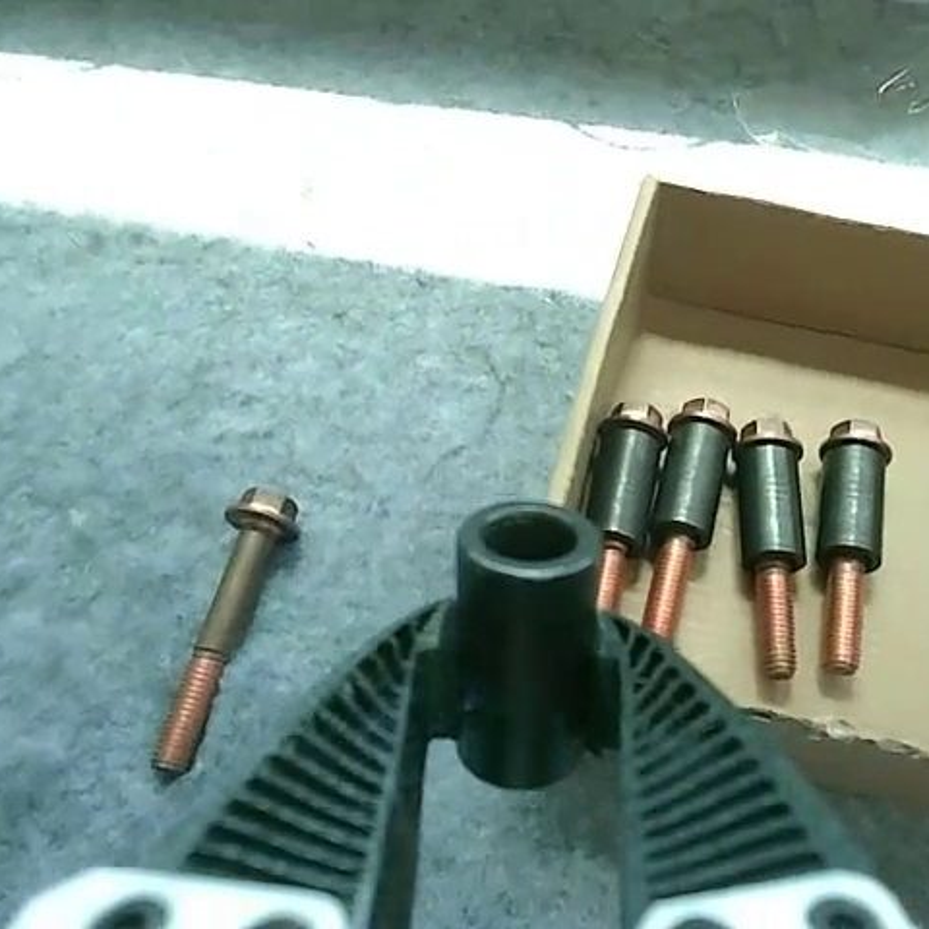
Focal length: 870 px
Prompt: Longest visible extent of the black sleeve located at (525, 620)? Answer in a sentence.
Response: At full length, the black sleeve located at (525, 620) measures close to 3.9 cm.

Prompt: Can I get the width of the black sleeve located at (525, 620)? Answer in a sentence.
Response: The breadth of the black sleeve located at (525, 620) is about 2.0 cm.

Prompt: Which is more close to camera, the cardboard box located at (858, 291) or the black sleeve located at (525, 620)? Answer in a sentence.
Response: Of the two, the cardboard box located at (858, 291) and the black sleeve located at (525, 620), the one nearest the camera is the black sleeve.

